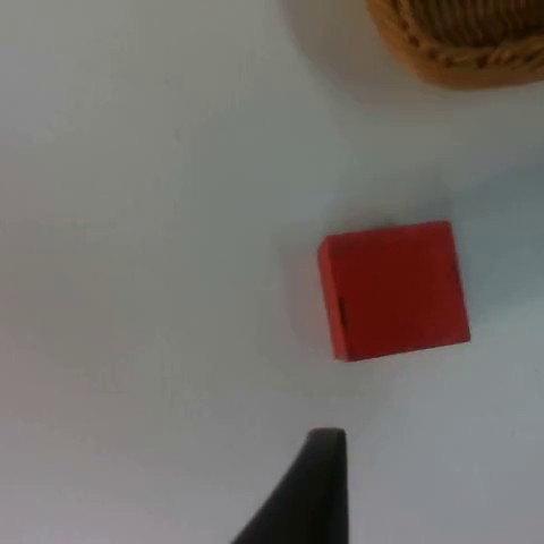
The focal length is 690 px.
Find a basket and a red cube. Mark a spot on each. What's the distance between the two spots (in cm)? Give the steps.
Basket: pixel (519, 50), depth ≈ 25.9 cm
Red cube: pixel (391, 280), depth ≈ 26.0 cm
Difference in the image plane ≈ 9.7 cm
Depth difference = 26.0 - 25.9 = 0.1 cm
Distance = √(difference in the image plane² + depth difference²) = √(9.7² + 0.1²) = 9.7 cm
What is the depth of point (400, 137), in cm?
31.8
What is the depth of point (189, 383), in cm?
29.5
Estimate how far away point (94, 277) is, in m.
0.292
